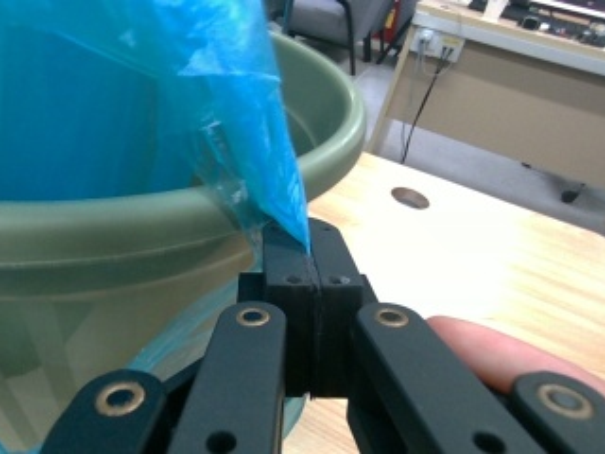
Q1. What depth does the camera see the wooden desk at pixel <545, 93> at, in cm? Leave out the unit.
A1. 149.6

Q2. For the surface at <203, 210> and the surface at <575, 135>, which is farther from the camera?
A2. surface at <575, 135>

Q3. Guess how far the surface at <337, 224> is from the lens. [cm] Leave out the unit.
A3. 44.4

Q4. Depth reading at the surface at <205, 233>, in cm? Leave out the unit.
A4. 9.6

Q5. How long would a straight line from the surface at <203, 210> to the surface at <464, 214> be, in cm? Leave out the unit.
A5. 48.3

